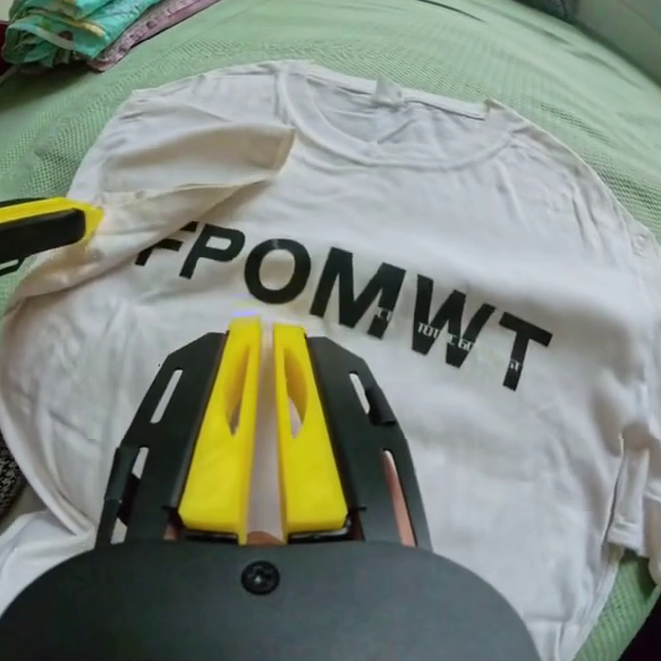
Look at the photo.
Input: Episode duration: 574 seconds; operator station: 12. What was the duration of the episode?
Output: The episode lasted 574 seconds.
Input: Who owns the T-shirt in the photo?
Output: I can't tell who owns it from the photo.
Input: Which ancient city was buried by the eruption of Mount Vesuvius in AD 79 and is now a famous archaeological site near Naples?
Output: It was Pompeii.
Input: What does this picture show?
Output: A white T-shirt with black letters on the chest lies partly folded on a green fabric surface, with black and yellow grippers over it and folded cloth in the top left corner.
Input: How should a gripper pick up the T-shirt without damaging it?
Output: Pinch a loose edge or fold gently and lift slowly so the fabric doesn't stretch or snag.
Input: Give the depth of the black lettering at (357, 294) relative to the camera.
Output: The depth is 17.5 cm.
